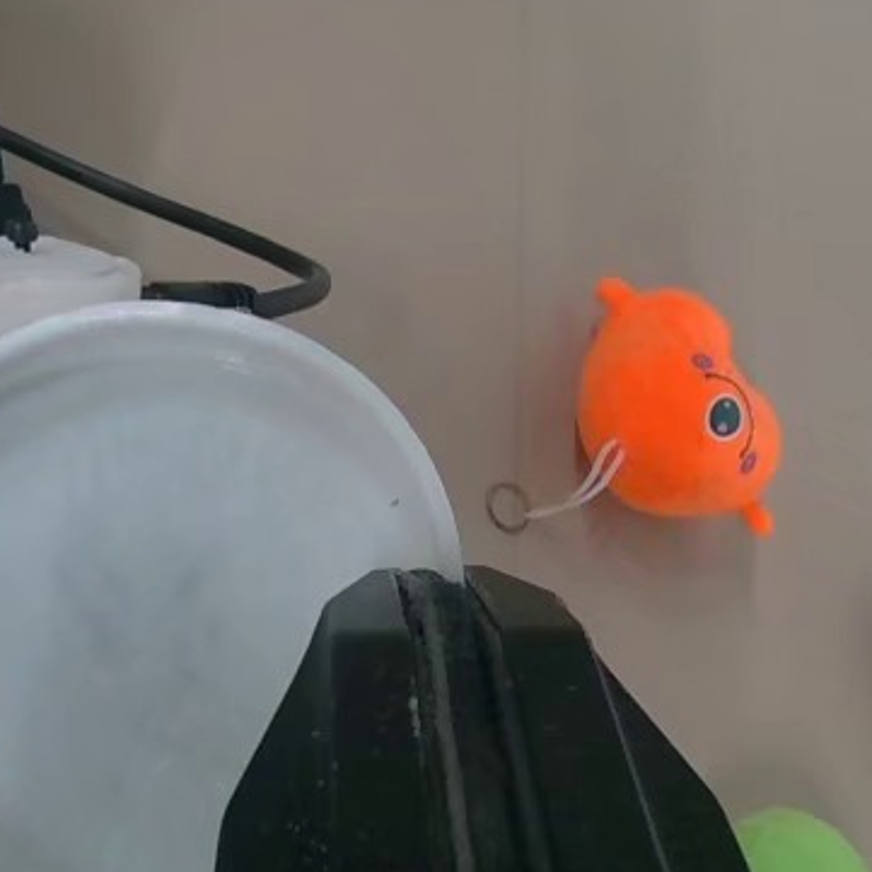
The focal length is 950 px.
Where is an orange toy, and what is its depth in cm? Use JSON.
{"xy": [679, 436], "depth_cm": 31.4}
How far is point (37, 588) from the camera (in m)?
0.102
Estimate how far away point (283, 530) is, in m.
0.108
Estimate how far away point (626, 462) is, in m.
0.324
